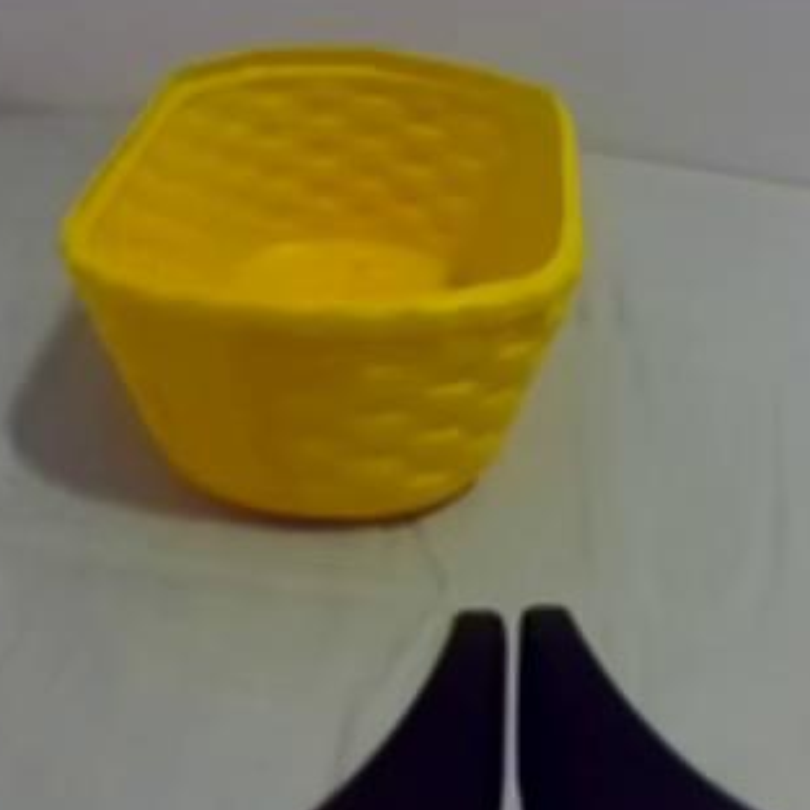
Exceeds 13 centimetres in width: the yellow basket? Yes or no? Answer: yes
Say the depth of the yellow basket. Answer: 51.6 centimetres
